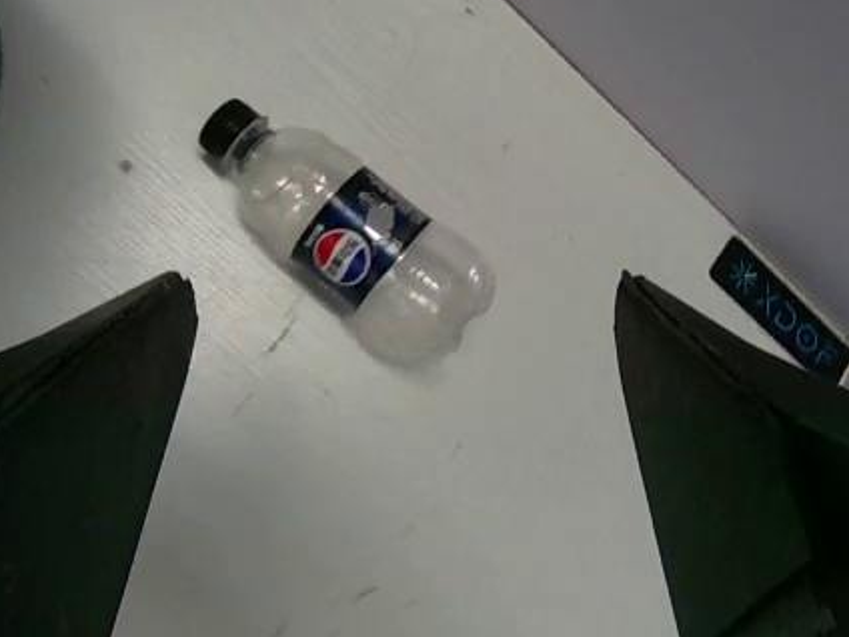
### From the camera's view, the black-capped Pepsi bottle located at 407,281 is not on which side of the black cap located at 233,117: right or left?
left

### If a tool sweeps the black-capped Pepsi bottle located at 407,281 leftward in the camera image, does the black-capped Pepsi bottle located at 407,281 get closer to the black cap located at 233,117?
yes

